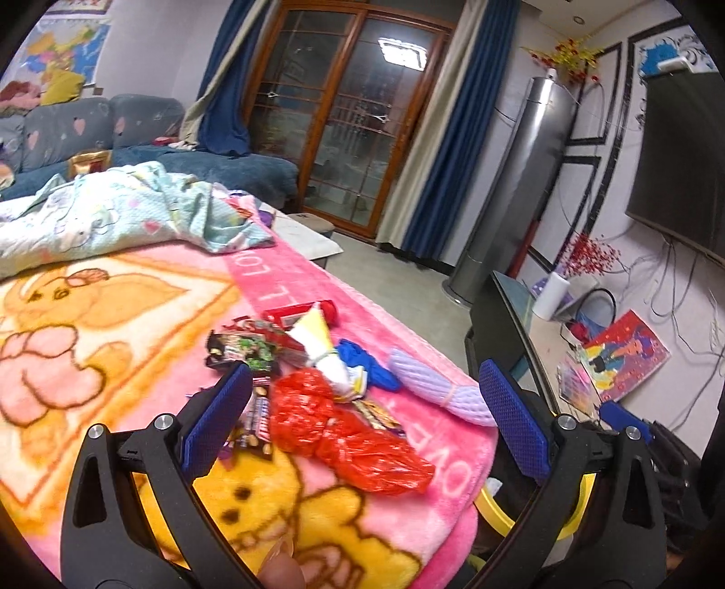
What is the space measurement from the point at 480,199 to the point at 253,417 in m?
2.25

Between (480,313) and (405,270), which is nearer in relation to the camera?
(480,313)

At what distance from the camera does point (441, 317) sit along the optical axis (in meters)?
1.71

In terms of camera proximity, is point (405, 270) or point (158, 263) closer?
point (158, 263)

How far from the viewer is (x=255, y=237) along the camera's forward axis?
19.21 inches

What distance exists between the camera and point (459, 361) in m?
1.35

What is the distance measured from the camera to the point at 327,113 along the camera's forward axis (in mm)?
2142

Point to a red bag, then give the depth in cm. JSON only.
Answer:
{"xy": [344, 431], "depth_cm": 19.5}

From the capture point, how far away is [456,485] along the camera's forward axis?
20.3 centimetres

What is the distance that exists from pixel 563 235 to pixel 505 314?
831 mm

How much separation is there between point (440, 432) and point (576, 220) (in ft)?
5.38

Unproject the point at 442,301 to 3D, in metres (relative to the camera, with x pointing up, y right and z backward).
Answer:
(-0.088, 0.563, -1.907)

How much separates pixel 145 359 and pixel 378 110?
255.6 centimetres

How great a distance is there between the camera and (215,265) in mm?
396

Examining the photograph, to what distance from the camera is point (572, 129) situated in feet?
4.51

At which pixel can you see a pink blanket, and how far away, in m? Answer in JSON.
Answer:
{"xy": [316, 290], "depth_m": 0.431}

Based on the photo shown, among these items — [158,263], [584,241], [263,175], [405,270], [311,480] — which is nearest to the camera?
[311,480]

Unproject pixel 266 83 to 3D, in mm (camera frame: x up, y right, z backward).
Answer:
(2024, -949, -2088)

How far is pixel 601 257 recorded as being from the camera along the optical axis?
2.651 ft
